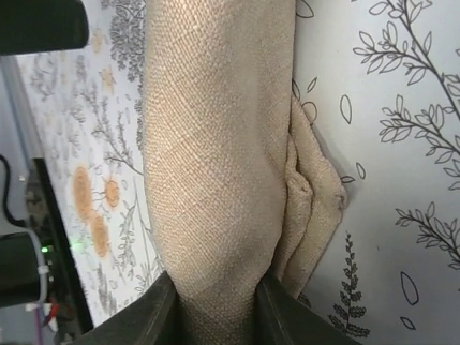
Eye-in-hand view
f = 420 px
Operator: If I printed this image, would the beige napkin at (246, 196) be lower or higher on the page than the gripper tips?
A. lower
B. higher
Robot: B.
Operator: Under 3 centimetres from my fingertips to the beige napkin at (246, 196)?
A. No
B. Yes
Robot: A.
